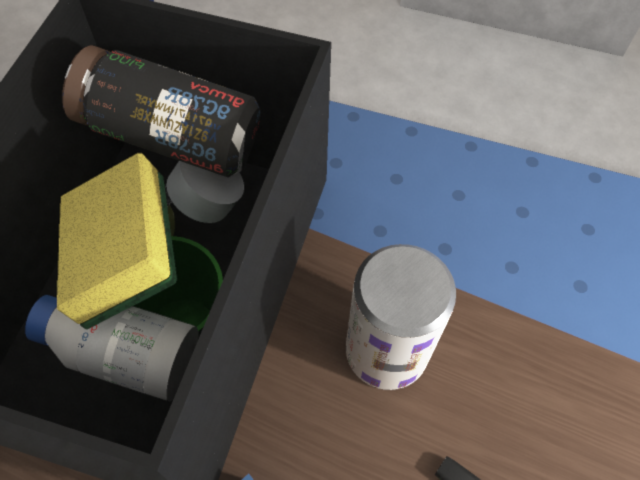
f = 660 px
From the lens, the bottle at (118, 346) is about 390 mm away.
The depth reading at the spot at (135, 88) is 440 mm.
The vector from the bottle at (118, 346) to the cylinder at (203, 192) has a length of 135 mm.
